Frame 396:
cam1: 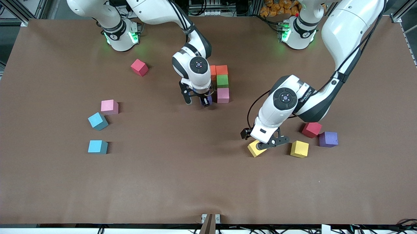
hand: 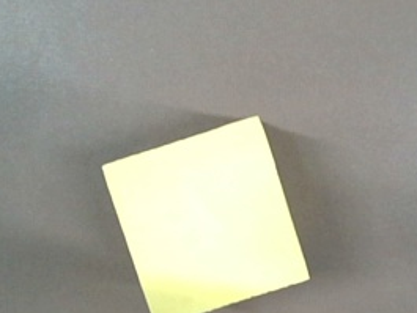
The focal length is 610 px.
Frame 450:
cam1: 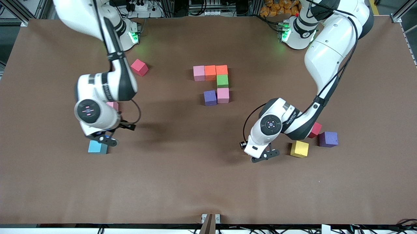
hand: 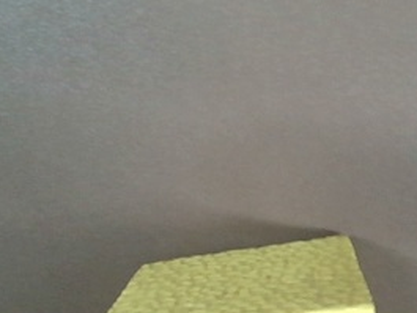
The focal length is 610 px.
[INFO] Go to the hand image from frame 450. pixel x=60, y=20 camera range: 17.8 centimetres
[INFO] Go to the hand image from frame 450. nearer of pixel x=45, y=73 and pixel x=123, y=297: pixel x=123, y=297
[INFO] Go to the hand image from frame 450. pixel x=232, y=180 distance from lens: 17.6 centimetres
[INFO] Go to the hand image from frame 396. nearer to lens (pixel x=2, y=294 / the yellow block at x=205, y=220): the yellow block at x=205, y=220
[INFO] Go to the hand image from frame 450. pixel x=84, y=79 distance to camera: 17.9 centimetres
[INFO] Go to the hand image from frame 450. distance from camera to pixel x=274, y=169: 17.4 centimetres
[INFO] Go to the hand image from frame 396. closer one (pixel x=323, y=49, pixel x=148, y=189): pixel x=148, y=189
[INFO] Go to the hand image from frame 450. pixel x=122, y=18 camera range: 17.6 centimetres
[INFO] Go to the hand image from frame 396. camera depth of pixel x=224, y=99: 28.1 centimetres
